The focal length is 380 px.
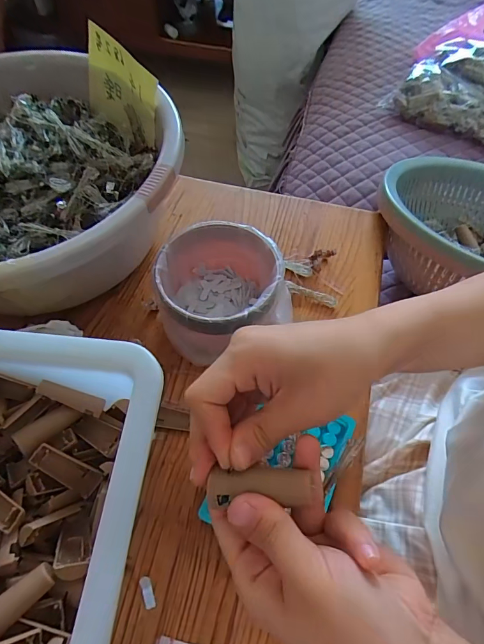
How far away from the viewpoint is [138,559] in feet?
1.006

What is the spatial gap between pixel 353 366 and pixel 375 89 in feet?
2.720

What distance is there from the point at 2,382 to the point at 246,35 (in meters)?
1.034

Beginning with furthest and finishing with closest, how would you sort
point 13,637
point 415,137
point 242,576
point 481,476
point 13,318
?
point 415,137 > point 13,318 > point 481,476 > point 13,637 > point 242,576

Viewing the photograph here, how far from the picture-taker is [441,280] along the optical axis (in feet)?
1.442

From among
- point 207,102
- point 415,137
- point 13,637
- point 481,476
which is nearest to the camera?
point 13,637

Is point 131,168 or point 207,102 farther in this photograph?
point 207,102

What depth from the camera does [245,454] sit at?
7.33 inches

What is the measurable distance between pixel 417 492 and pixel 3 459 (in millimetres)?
323

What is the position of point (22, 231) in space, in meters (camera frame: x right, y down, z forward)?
(-0.211, -0.086, 0.368)

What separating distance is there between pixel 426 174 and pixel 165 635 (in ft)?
2.002

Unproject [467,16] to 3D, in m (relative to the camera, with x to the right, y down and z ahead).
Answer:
(0.475, -0.645, 0.813)

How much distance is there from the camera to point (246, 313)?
33.1cm

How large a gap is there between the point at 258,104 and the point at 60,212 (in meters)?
0.909

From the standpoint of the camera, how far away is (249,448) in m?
0.187

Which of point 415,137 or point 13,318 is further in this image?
point 415,137

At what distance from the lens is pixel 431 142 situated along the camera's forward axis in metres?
0.695

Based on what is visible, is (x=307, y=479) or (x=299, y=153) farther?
(x=299, y=153)

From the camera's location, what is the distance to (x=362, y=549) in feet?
0.545

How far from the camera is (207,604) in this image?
29.5 centimetres

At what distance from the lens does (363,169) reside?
0.666 m

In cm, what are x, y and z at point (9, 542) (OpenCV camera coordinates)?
(-14.3, 13.6, 23.7)

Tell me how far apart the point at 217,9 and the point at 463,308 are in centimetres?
186.5
